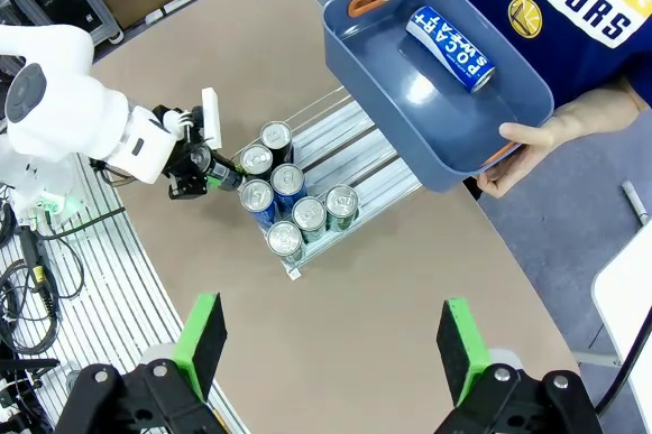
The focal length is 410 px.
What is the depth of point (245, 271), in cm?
72.4
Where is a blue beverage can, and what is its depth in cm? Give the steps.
Location: (256, 194)
Edges: (250, 212), (273, 192)
Size in the image = sqrt((273 - 250)^2 + (212 - 192)^2) = 30 px
Actual size: about 4.6 cm
Distance = focal length * actual size / size in the image = 410 * 4.6 / 30 = 62.9 cm
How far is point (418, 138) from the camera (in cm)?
45.0
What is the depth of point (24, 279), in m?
0.845
